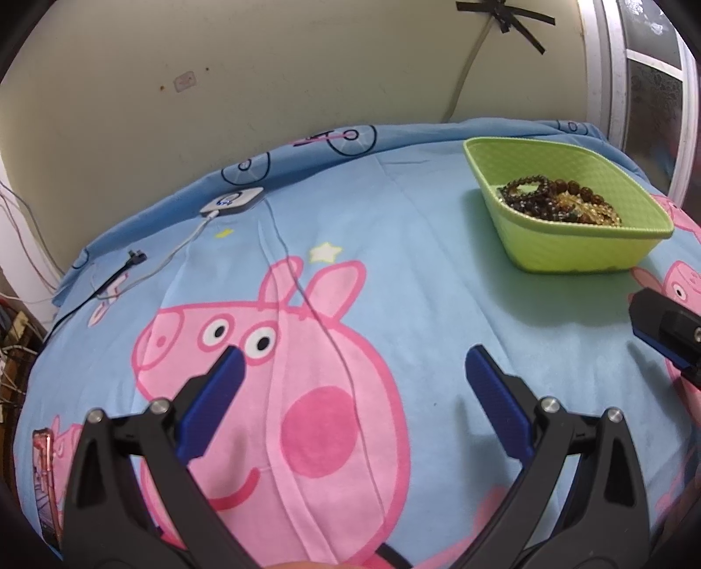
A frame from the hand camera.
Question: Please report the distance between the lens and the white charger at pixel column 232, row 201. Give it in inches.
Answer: 13.1 in or so.

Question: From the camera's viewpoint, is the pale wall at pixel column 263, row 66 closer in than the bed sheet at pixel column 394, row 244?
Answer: nope

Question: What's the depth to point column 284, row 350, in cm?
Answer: Estimated at 15.9 cm.

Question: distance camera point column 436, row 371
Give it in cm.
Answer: Approximately 13.0 cm.

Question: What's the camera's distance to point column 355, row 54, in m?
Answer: I'd say 0.279 m.

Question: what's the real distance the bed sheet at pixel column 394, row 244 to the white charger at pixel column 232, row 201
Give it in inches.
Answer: Around 9.6 in.

